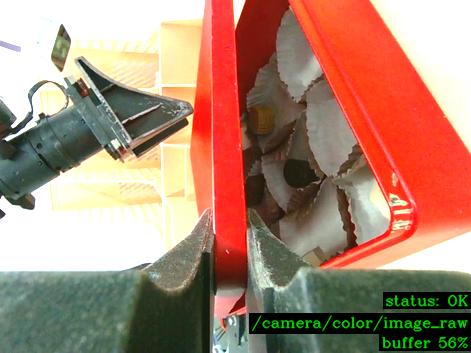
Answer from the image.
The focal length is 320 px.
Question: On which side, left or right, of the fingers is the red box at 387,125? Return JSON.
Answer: {"value": "right"}

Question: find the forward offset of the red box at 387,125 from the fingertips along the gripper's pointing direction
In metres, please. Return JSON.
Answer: {"value_m": 0.030}

